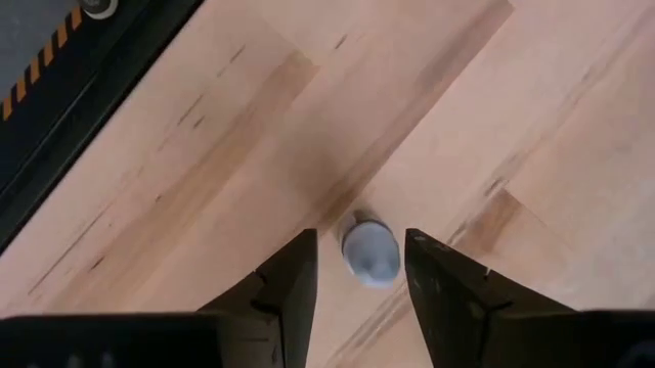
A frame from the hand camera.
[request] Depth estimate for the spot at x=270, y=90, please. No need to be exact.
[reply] That's 13 cm.
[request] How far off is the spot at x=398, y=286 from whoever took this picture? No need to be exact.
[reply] Roughly 14 cm.
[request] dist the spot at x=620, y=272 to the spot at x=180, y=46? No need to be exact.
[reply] 21 cm
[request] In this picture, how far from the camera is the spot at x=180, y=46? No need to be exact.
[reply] The depth is 13 cm.
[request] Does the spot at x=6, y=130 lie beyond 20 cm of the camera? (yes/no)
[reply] No.
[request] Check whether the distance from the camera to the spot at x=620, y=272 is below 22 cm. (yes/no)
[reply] Yes.
